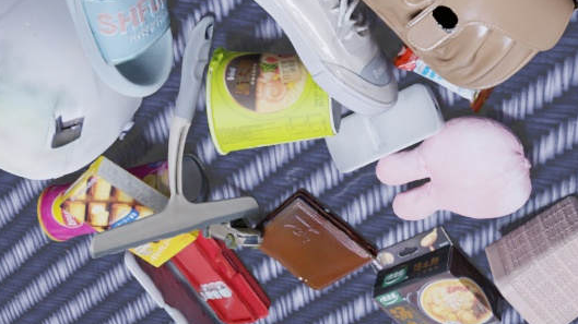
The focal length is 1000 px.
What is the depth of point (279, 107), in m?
0.967
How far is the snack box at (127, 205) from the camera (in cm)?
112.6
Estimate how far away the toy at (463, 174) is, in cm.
104.1
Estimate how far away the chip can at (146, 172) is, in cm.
119.6
